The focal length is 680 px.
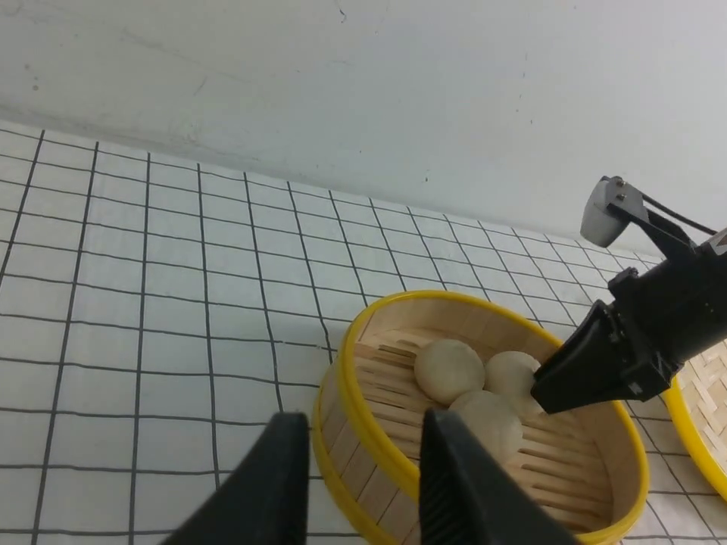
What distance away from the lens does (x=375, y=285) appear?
627mm

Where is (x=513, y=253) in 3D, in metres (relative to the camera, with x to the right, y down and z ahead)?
(0.171, -0.022, 0.785)

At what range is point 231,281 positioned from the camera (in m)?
0.554

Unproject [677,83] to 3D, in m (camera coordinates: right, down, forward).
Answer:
(0.344, -0.207, 0.769)

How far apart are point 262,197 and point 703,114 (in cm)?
51.8

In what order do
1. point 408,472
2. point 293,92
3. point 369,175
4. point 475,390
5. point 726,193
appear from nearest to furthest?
point 408,472, point 475,390, point 293,92, point 369,175, point 726,193

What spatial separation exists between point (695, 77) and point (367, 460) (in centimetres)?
61.0

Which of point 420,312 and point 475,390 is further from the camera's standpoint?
point 420,312

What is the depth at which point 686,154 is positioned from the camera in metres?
0.838

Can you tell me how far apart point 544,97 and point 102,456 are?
1.887ft

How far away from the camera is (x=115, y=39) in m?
0.613

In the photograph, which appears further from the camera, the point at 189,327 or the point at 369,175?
the point at 369,175

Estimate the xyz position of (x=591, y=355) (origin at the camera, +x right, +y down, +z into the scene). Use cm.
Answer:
(14.4, 5.2, 43.7)

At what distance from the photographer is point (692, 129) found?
32.07 inches

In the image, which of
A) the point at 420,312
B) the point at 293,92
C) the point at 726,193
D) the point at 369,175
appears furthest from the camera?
the point at 726,193

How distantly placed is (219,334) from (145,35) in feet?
0.982

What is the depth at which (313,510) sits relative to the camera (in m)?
0.412

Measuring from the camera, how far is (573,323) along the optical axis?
70.7 centimetres

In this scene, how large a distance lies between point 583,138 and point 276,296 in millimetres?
429

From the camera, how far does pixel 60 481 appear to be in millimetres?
366

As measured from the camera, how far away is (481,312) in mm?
567

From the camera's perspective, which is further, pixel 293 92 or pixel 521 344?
pixel 293 92

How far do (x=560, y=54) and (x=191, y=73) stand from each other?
0.372 m
